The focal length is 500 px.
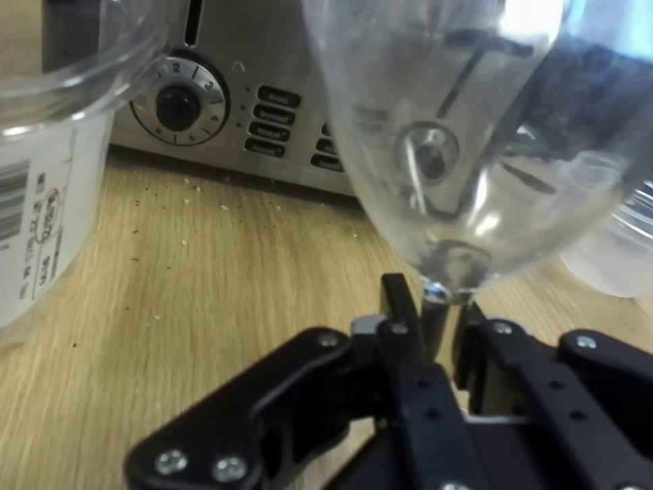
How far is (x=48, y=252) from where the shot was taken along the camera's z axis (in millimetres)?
164

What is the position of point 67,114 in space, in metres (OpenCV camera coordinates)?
(-0.071, -0.036, 0.139)

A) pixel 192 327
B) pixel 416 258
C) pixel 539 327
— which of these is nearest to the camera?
pixel 416 258

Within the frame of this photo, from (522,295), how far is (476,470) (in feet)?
0.87

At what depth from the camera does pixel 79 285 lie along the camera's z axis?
211mm

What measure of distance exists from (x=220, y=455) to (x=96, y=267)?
0.16 metres

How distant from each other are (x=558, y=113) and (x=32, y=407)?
181 mm

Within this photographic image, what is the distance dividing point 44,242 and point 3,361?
0.05 m

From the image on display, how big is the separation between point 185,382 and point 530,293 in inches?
8.97

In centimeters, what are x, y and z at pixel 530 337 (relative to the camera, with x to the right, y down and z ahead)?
(5.1, 2.3, 12.4)

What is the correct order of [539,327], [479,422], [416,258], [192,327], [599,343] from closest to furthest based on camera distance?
[479,422] → [599,343] → [416,258] → [192,327] → [539,327]

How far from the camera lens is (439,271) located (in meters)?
0.14

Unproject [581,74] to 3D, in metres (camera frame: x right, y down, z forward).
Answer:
(0.061, -0.041, 0.119)

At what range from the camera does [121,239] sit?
241 millimetres

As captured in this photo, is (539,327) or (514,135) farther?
(539,327)

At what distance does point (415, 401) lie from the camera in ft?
0.30

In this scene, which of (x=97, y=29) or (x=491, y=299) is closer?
(x=97, y=29)

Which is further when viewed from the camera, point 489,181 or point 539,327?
point 539,327

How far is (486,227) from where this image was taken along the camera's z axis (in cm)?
13.4

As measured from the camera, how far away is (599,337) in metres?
0.12

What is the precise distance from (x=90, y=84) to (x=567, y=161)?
131 millimetres

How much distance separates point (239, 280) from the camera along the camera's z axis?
24.5 cm

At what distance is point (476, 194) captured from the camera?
0.13 metres
